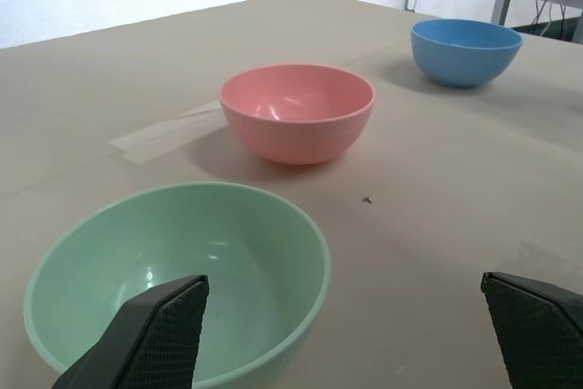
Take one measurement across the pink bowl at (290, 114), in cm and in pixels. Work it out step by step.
Actual size ~ 11.5 cm
Edge pixels: (224, 114), (370, 114)
Size in pixels = 370 - 224 = 146 px
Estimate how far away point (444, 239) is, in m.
0.28
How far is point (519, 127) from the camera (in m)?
0.41
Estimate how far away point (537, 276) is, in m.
0.25
